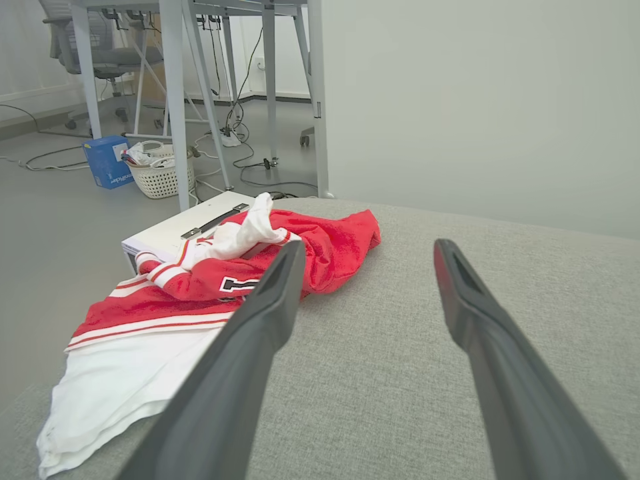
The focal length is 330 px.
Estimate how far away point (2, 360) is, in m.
0.66
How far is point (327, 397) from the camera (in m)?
0.23
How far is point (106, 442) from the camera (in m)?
0.20
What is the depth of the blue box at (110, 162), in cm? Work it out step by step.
True span ≈ 20.4 cm
Endpoints: (103, 137), (117, 186)
Span in the image = √((117 - 103)² + (186 - 137)²) = 51 px
Distance from the camera = focal length · true span / span in the image = 330 · 20.4 / 51 = 132.0 cm
